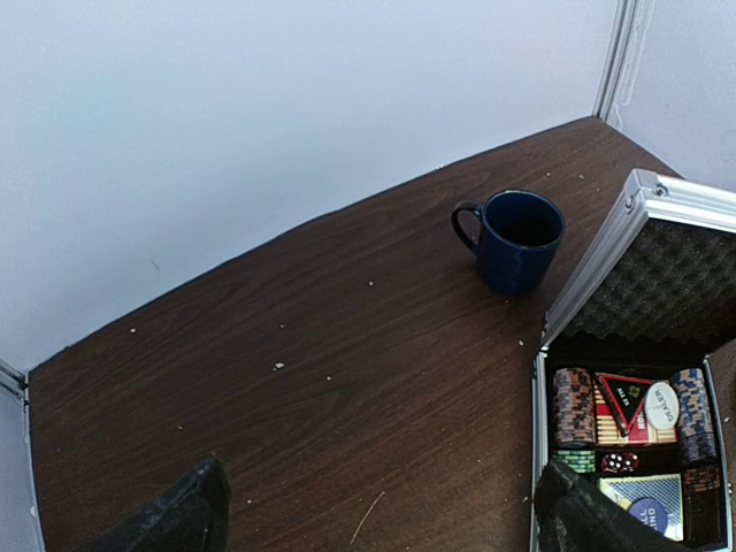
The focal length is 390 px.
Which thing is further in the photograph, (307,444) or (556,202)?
(556,202)

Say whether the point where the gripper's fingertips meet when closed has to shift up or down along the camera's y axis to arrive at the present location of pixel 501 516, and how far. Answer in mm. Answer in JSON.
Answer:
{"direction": "down", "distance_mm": 143}

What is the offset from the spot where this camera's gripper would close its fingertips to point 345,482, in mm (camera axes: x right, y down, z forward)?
(-29, 118, 217)

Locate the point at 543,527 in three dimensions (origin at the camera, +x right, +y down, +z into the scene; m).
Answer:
(0.044, 0.064, 0.084)

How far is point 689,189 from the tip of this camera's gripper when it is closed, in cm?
21.5

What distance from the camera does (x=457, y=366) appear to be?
0.372m

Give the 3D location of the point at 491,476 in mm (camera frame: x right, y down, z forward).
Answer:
(100, 166, 304)

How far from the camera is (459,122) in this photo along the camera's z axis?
52.9 centimetres

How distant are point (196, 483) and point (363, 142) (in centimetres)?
46.1

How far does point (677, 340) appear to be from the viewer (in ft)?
1.026

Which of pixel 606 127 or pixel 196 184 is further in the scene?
pixel 606 127

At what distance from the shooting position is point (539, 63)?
20.55 inches

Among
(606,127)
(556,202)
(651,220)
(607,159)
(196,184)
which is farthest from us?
(606,127)

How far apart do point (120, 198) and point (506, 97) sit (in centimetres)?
55.8

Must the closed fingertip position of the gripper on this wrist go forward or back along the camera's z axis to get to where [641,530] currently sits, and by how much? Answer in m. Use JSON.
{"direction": "back", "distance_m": 0.040}

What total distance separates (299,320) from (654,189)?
353 millimetres

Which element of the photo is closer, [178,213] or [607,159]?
[178,213]

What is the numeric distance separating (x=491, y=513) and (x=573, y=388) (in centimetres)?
13.0

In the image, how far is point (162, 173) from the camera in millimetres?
360

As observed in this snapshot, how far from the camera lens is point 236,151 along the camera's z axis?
39.3 centimetres

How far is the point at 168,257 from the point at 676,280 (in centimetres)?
52.3

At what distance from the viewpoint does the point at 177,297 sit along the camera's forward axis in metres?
0.448

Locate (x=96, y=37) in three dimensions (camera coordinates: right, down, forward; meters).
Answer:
(-0.248, -0.220, 0.229)

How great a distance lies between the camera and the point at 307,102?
397mm

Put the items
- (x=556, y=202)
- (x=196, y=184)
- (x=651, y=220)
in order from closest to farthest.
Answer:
(x=651, y=220) < (x=196, y=184) < (x=556, y=202)

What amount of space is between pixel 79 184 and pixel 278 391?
0.993 feet

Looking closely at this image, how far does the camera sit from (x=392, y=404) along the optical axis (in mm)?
353
